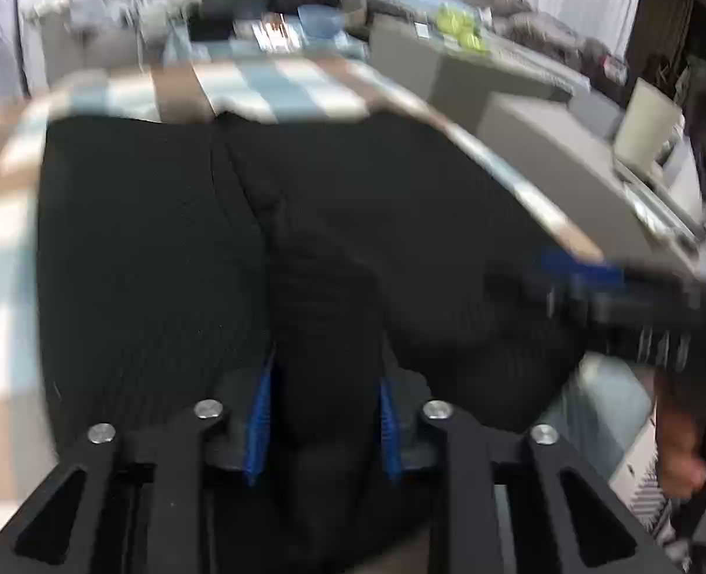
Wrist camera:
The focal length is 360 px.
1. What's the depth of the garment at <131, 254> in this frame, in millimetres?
172mm
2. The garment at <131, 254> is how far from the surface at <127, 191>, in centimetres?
6.7cm
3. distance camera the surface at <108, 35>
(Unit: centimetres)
104.9cm
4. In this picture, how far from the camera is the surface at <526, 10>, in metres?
1.856m
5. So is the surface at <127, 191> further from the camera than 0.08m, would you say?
yes
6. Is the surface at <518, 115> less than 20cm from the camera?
no
